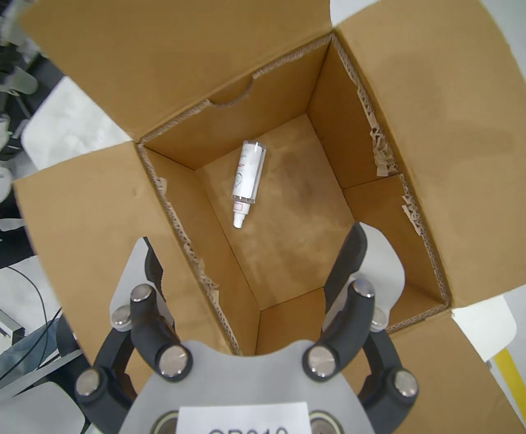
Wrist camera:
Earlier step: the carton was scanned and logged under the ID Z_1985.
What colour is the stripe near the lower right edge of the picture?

Yellow

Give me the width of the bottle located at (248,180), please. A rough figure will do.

The physical width of the bottle located at (248,180) comes out to 39 mm.

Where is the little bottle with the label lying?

It is lying on the bottom of the open cardboard box.

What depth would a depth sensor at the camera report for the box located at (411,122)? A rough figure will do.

The box located at (411,122) lies at roughly 164 mm from the camera.

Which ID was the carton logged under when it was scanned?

The carton was logged under the ID Z_1985.

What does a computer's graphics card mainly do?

It mainly renders the images that are shown on the screen.

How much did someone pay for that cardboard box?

I can't tell what the box cost from a photo.

